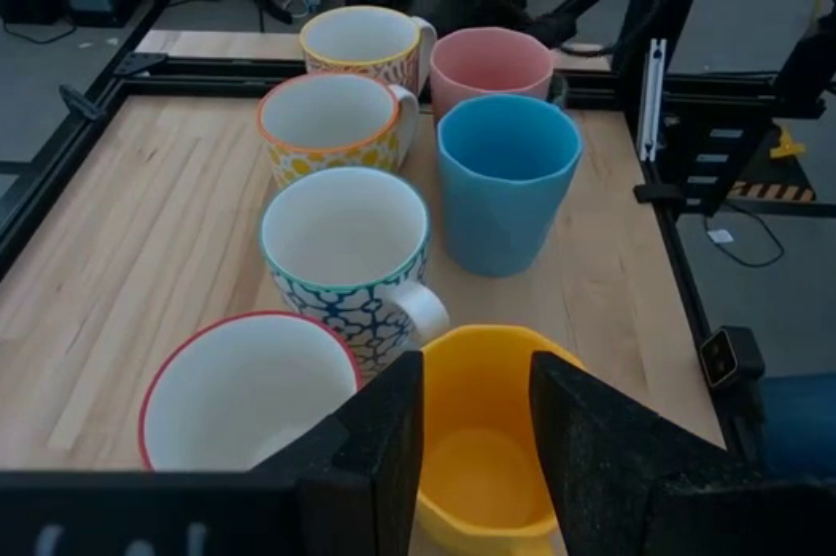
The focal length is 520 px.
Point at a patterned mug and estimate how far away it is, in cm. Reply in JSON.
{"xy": [347, 220], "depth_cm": 27.1}
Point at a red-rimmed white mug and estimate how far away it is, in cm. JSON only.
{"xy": [259, 375], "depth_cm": 23.4}
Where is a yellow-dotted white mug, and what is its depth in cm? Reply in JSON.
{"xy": [336, 118], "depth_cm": 34.2}
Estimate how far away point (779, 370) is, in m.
1.433
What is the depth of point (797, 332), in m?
1.508
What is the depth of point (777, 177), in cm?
189.5
